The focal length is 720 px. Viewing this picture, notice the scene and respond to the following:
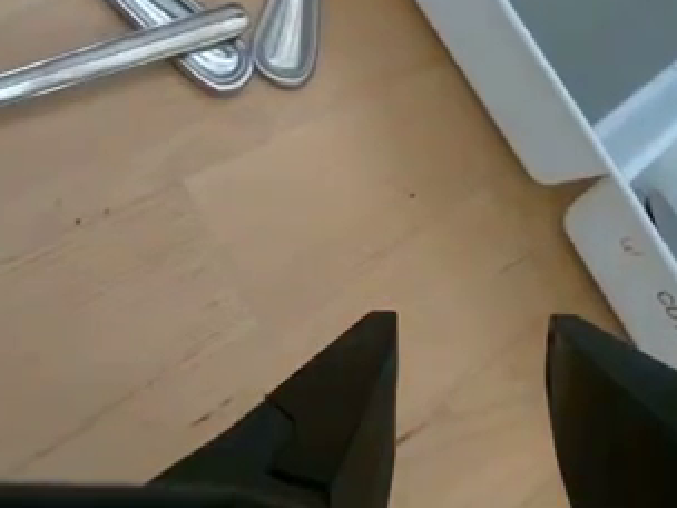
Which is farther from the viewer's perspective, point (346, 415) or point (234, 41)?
point (234, 41)

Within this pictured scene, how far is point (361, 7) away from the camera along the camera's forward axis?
243 mm

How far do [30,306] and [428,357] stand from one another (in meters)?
0.115

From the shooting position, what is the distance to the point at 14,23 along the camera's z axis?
19.7cm

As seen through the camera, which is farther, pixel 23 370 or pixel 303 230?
pixel 303 230

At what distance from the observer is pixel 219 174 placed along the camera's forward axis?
0.694ft

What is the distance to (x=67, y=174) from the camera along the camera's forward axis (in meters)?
0.195

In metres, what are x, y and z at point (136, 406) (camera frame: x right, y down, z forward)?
(-0.052, 0.039, 0.191)

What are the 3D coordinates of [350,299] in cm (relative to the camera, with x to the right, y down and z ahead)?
(0.4, 1.4, 22.0)

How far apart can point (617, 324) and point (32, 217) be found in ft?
0.651

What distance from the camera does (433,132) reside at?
0.244 meters

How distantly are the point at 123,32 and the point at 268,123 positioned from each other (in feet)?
0.159

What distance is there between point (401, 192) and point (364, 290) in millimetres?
36

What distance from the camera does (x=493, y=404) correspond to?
23.3 centimetres

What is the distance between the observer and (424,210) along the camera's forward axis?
0.778 ft

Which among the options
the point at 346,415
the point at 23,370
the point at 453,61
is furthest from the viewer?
the point at 453,61

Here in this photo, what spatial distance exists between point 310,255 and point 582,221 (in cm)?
9.3

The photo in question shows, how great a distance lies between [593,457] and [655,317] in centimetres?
16.8

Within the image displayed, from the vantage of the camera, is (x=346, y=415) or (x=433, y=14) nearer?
(x=346, y=415)

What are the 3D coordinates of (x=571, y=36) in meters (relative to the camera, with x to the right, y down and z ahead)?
(0.092, -0.086, 0.275)

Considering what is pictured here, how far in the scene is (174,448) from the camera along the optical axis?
7.59 inches

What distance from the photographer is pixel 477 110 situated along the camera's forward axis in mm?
253

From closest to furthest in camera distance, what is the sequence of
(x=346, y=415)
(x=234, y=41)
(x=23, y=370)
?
(x=346, y=415), (x=23, y=370), (x=234, y=41)
